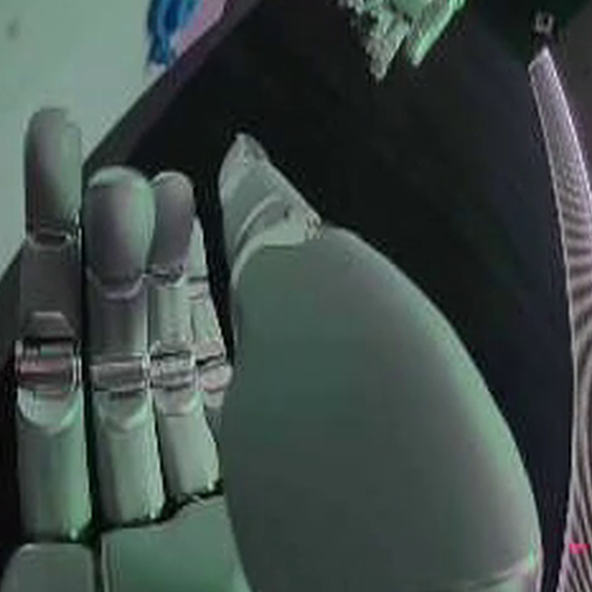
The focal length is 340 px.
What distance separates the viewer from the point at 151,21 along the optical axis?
233 mm

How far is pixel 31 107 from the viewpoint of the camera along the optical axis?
152 millimetres

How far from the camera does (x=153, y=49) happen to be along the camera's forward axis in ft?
0.860

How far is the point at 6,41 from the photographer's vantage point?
0.341ft

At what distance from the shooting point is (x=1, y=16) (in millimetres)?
93

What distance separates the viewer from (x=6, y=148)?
0.475 feet
